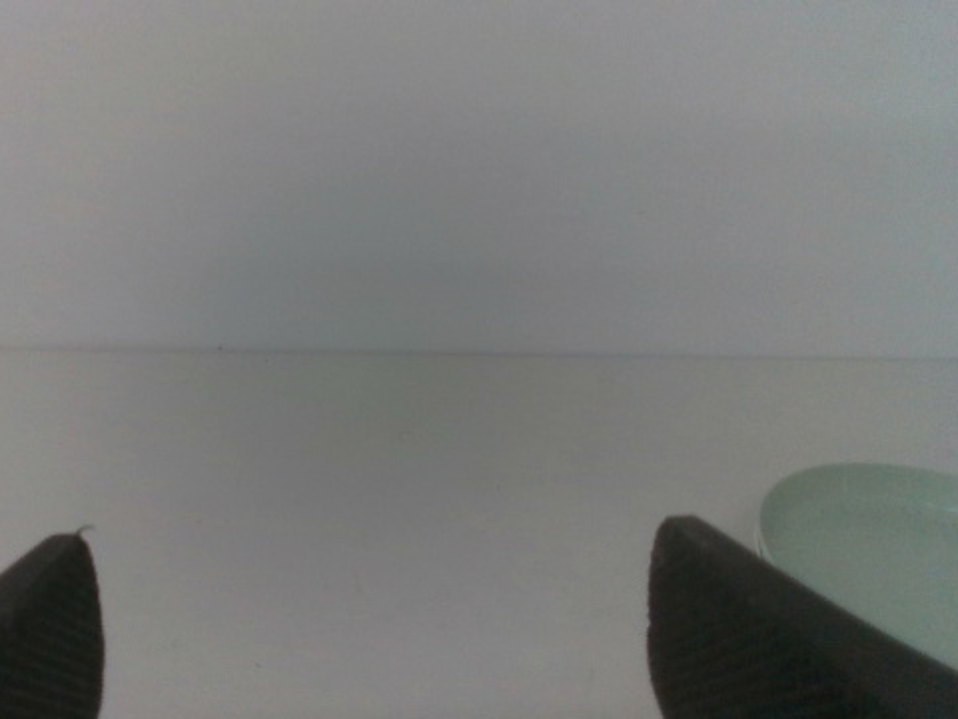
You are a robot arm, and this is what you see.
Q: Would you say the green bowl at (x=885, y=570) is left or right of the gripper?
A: right
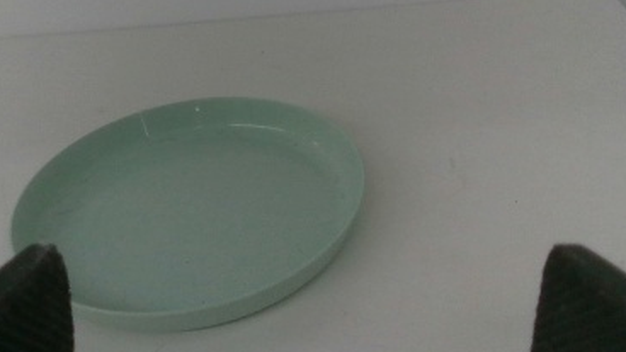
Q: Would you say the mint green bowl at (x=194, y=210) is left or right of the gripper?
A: left
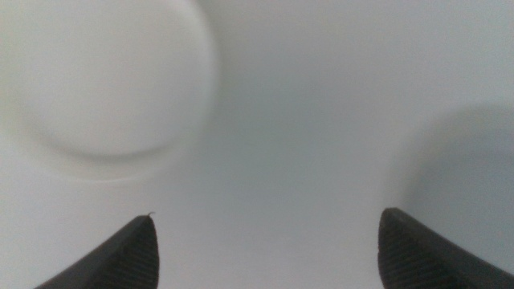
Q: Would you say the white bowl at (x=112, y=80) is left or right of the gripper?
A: left
